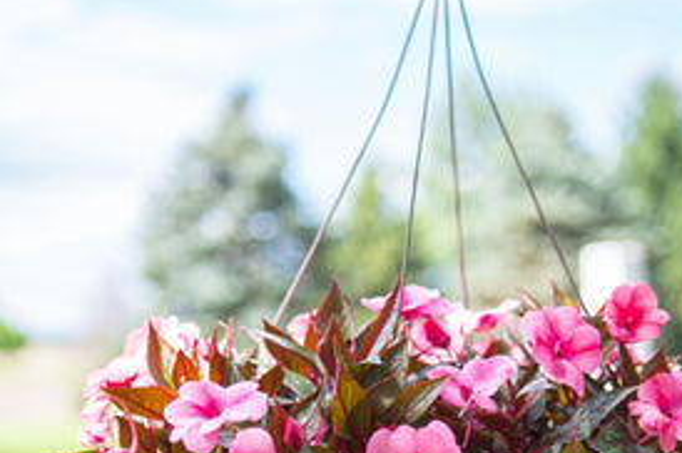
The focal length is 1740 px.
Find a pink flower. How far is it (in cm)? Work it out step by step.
Location: (212, 411)
Endpoints: (172, 426), (262, 394)
Size in the image = sqrt((262 - 172)^2 + (426 - 394)^2) = 96 px
Real size ≈ 5.7 cm
Depth = focal length * real size / size in the image = 1740 * 5.7 / 96 = 103.3 cm
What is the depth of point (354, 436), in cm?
105.7
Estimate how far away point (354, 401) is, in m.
1.040
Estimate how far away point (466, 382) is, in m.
1.090
